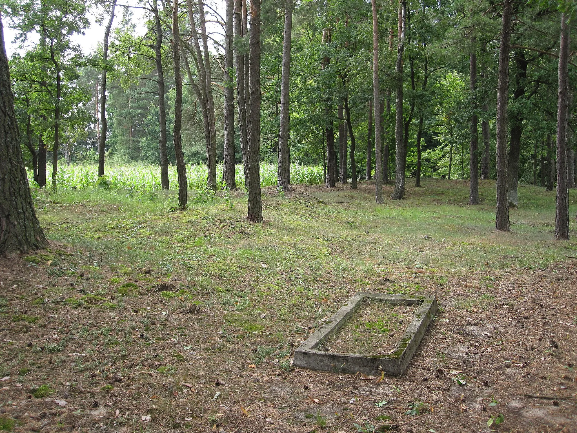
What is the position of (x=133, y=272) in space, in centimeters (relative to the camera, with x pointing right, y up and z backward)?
(-232, -83, -621)

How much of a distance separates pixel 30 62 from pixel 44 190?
4.78 meters

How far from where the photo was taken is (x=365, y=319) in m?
5.92

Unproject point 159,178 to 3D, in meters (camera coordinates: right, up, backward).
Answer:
(-6.93, 2.07, -22.42)

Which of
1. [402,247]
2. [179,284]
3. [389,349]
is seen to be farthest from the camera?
[402,247]

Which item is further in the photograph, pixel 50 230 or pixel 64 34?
pixel 64 34

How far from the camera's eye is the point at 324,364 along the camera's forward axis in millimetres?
4453

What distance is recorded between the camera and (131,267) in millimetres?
6434

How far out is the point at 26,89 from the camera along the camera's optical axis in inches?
588

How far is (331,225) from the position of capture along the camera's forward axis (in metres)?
13.5

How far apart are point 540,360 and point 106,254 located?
20.0ft

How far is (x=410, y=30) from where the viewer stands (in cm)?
2084

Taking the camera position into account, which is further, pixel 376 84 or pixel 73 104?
pixel 376 84

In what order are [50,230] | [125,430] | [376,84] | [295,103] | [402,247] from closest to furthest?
[125,430] < [50,230] < [402,247] < [376,84] < [295,103]

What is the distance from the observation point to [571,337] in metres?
4.86

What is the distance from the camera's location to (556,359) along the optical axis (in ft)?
14.1

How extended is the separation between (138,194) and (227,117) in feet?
20.7

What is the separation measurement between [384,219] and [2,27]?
496 inches

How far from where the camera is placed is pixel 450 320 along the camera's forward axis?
6.00 meters

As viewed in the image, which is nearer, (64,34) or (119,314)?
(119,314)

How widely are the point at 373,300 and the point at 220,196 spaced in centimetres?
1010

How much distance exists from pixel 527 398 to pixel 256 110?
913 cm

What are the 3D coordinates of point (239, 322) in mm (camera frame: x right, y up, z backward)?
(-640, -1388, -5445)
